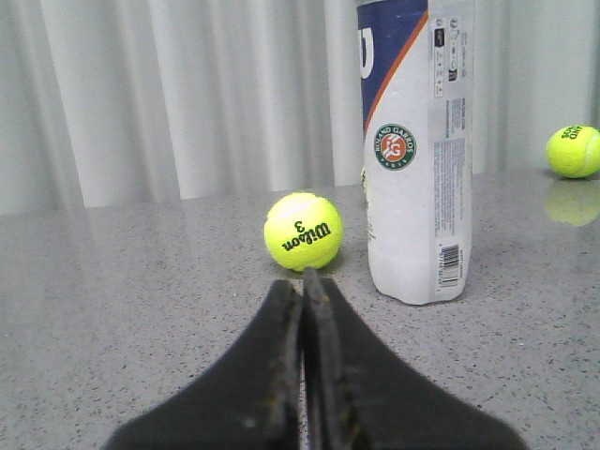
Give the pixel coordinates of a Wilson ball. (x=302, y=232)
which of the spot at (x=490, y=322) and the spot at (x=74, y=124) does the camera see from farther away The spot at (x=74, y=124).
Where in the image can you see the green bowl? I can't find the green bowl in this picture.
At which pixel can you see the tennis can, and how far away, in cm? (x=414, y=159), 29 centimetres
